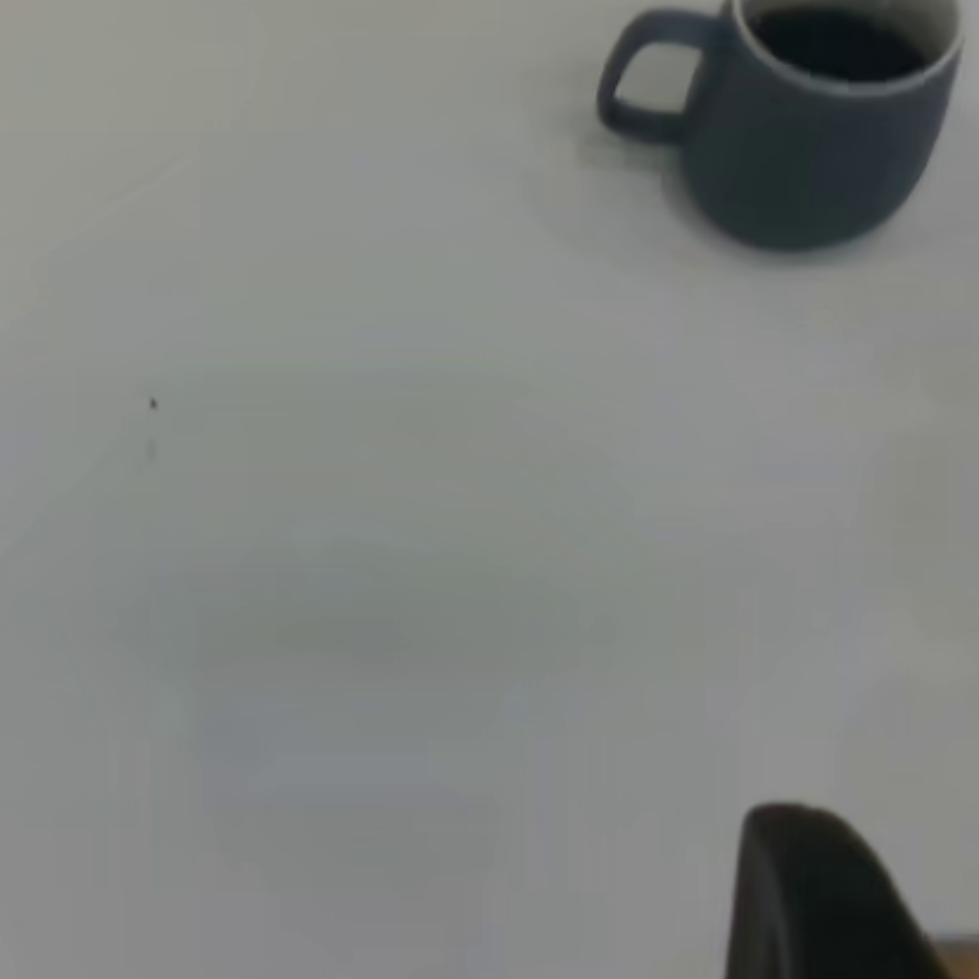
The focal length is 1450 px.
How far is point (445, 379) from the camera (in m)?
0.563
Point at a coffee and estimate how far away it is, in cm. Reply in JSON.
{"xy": [839, 43], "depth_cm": 56.8}
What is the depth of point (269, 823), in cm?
48.8
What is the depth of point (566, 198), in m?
0.600
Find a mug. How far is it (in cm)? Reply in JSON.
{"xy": [794, 119], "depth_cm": 51.4}
